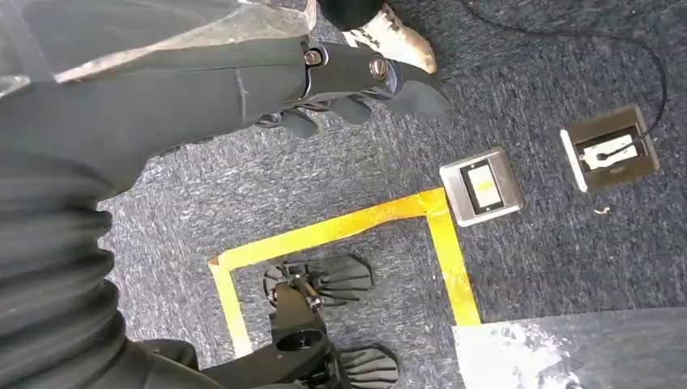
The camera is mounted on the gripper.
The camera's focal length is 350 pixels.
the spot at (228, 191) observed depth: 747 mm
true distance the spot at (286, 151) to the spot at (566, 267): 554 mm
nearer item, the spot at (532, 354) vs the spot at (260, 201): The spot at (532, 354)
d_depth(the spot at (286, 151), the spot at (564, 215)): 124 mm
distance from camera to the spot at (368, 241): 673 mm
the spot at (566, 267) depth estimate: 587 mm
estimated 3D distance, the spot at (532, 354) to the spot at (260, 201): 591 mm
